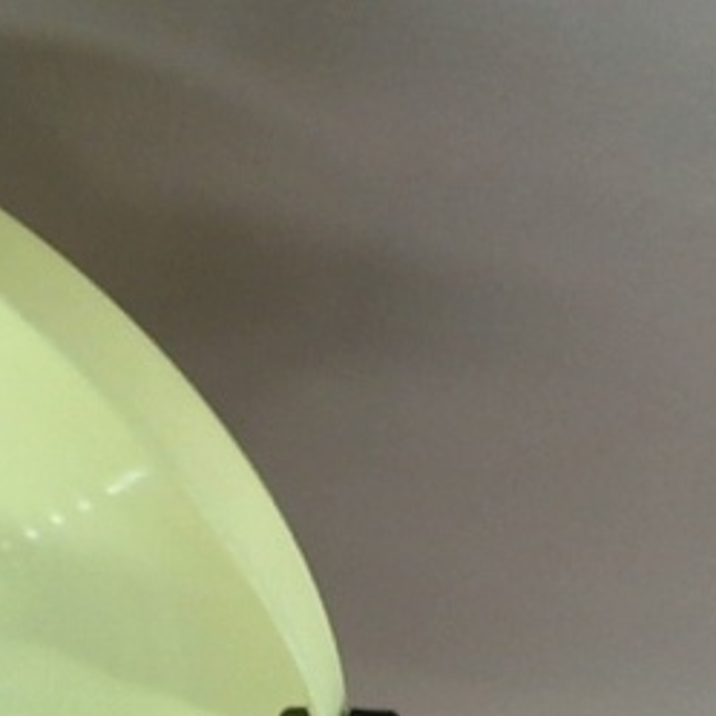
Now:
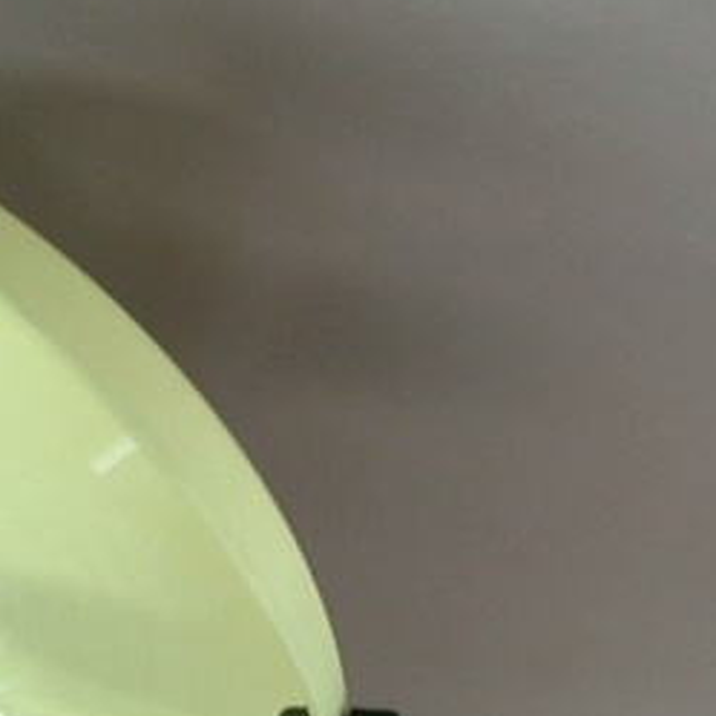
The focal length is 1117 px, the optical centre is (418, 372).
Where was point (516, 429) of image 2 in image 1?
[477, 372]
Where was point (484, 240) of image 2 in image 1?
[435, 156]
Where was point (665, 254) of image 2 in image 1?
[644, 170]
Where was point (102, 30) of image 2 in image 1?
out of view
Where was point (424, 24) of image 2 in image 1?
out of view
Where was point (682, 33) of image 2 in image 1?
out of view
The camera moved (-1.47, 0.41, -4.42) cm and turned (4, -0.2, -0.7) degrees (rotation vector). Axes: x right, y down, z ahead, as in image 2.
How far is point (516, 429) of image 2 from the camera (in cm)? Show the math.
Match in image 1: (477, 372)
Lens distortion: small
Without the rotation = (477, 372) rotated by (-4, 0.2, 0.7) degrees = (481, 451)
Parallax in x = 481 - 516 = -35 px
Pixels from centre = 481 - 418 = 63 px
Depth = (focal length * move right - pixels from centre * move ahead) / parallax = (1117 * (-1.47) - 63 * (-4.42)) / (-35) = (-1641.99 - (-278.46)) / (-35) = -1363.53 / (-35) = 39.0 cm
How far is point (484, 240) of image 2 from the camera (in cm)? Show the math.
Match in image 1: (435, 156)
Lens distortion: small
Without the rotation = (435, 156) rotated by (-4, 0.2, 0.7) degrees = (441, 236)
Parallax in x = 441 - 484 = -43 px
Pixels from centre = 441 - 418 = 23 px
Depth = (focal length * move right - pixels from centre * move ahead) / parallax = (1117 * (-1.47) - 23 * (-4.42)) / (-43) = (-1641.99 - (-101.66)) / (-43) = -1540.33 / (-43) = 35.8 cm
